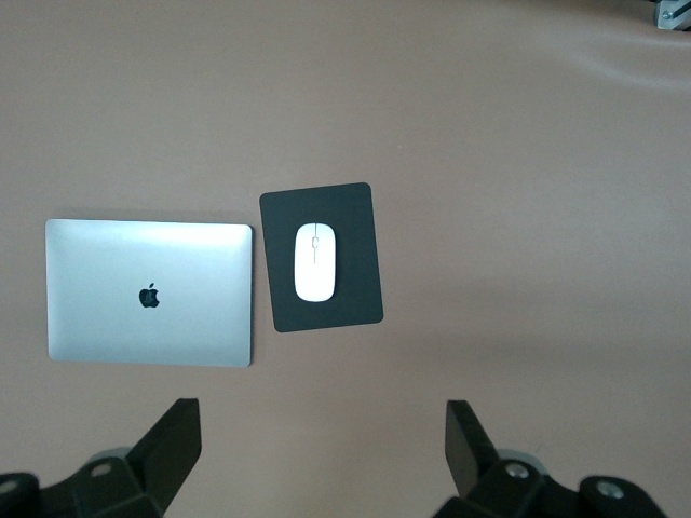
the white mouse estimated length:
115 millimetres
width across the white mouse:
58 millimetres
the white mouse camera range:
606 millimetres
